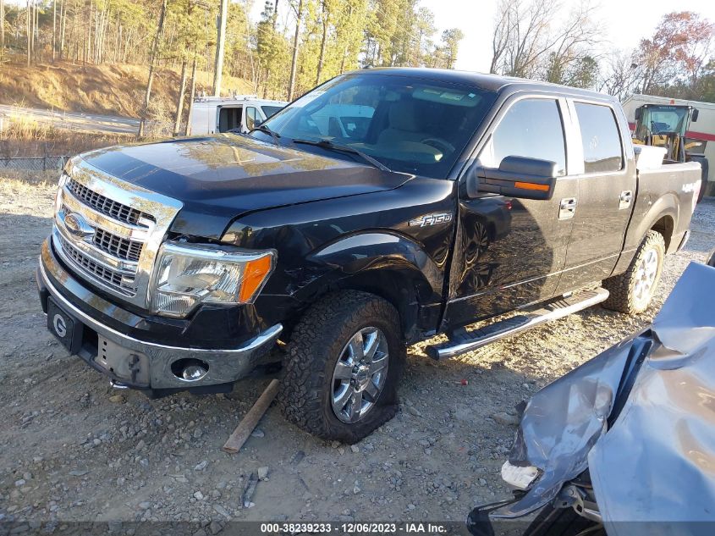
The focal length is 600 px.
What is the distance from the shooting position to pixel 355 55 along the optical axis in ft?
112

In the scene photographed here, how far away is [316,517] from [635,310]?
14.6 feet

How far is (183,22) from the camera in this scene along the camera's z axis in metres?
28.7

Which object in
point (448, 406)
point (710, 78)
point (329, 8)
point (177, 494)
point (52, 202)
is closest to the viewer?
point (177, 494)

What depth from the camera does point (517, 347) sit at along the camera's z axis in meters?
4.99

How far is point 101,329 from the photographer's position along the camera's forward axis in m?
2.70

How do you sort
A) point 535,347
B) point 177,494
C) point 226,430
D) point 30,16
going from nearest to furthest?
point 177,494
point 226,430
point 535,347
point 30,16

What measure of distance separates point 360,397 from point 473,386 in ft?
4.02

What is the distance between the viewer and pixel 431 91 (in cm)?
393

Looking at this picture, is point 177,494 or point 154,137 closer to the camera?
point 177,494

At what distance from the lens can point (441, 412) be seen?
3760 millimetres

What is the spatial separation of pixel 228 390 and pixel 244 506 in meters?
0.53

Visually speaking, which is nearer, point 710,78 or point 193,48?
point 193,48

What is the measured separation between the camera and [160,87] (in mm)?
57469

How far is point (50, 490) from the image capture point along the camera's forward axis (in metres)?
2.68

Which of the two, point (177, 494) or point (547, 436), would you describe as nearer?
point (547, 436)

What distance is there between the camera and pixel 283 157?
342 cm

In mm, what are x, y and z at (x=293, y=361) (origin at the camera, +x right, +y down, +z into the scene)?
(-314, 455, 2908)

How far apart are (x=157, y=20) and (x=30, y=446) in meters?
37.7

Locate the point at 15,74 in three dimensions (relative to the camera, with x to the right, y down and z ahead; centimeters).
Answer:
(-3052, -1730, 5316)

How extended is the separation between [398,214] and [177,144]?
1415 millimetres

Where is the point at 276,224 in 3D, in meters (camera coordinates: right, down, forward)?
(-0.36, -0.19, 2.63)

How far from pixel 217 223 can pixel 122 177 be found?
646mm
